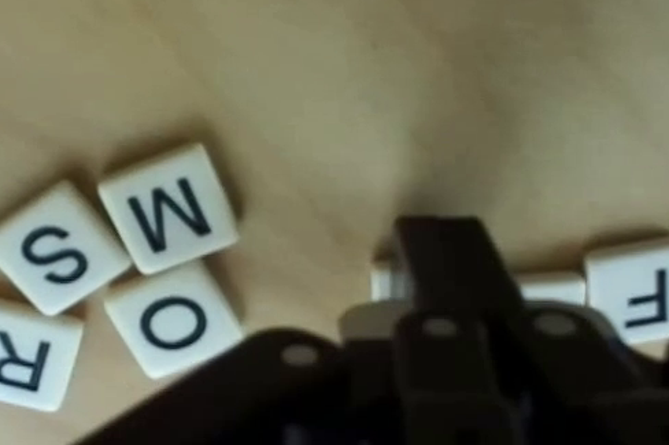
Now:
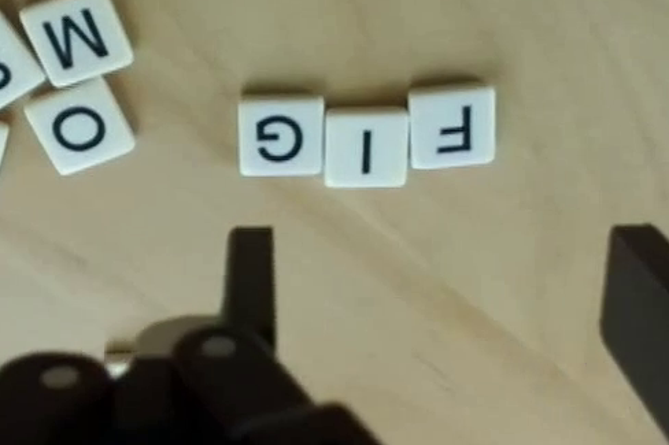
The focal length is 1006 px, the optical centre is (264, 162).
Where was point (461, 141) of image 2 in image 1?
[654, 312]
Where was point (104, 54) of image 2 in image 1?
[206, 231]
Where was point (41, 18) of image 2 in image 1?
[126, 192]
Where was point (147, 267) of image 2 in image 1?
out of view
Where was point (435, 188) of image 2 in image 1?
hidden
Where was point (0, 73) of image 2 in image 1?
[74, 261]
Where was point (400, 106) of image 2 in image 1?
[575, 271]
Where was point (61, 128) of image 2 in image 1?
[150, 323]
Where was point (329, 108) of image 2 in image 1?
hidden
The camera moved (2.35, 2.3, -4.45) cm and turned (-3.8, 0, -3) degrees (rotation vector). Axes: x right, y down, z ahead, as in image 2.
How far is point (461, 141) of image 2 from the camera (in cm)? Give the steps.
Same point in image 1: (654, 312)
Lens distortion: small
Without the rotation = (654, 312) rotated by (3.8, 0, 3) degrees = (644, 264)
Disparity in x = 644 - 461 = 183 px
Pixels from centre = 644 - 264 = 380 px
Depth = (focal length * move right - pixels from centre * move ahead) / disparity = (1006 * 2.35 - 380 * (-4.45)) / 183 = (2364.1 - (-1691)) / 183 = 4055.1 / 183 = 22.2 cm
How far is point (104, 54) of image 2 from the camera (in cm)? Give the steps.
Same point in image 1: (206, 231)
Lens distortion: small
Without the rotation = (206, 231) rotated by (3.8, 0, 3) degrees = (204, 161)
Disparity in y = 161 - 54 = 107 px
Pixels from centre = 161 - 162 = -1 px
Depth = (focal length * move down - pixels from centre * move ahead) / disparity = (1006 * 2.3 - (-1) * (-4.45)) / 107 = (2313.8 - 4.45) / 107 = 2309.35 / 107 = 21.6 cm
